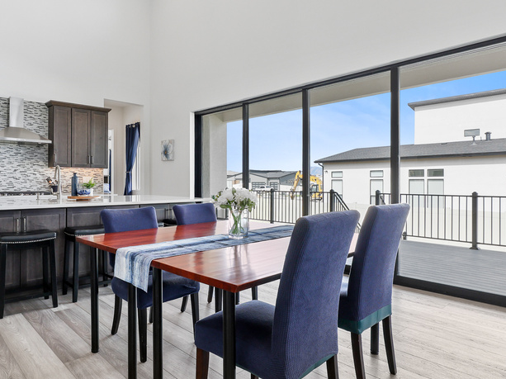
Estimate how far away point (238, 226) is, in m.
2.439
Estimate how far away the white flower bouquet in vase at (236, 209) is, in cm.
239.5
